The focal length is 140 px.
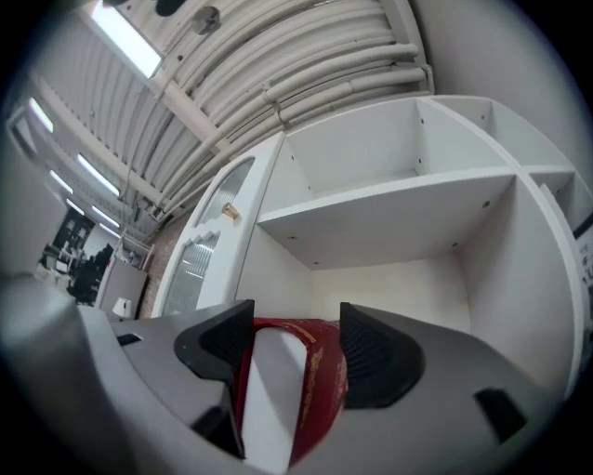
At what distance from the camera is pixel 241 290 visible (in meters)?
0.162

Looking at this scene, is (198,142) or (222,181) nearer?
(222,181)

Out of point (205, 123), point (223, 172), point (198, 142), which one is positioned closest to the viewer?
point (223, 172)

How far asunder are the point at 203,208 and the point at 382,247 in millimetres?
452

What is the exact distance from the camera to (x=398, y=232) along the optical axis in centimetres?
18.7

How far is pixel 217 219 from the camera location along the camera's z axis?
244mm

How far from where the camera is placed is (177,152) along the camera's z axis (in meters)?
1.342

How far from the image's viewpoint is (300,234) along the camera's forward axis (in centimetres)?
22.2

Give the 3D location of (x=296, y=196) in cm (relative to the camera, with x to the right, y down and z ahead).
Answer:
(0.1, -10.8, 36.3)

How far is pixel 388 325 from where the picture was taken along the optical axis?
51 mm

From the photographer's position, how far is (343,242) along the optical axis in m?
0.229

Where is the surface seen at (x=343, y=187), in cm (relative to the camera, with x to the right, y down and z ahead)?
(16.9, -18.1, 47.4)

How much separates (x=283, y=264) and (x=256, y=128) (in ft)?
3.455

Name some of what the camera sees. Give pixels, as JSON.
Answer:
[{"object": "red book", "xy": [306, 390]}]

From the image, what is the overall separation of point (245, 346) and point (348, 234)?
7.43 inches

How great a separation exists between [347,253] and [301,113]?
0.952 m

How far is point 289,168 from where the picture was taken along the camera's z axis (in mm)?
354

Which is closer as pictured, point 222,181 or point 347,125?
point 347,125
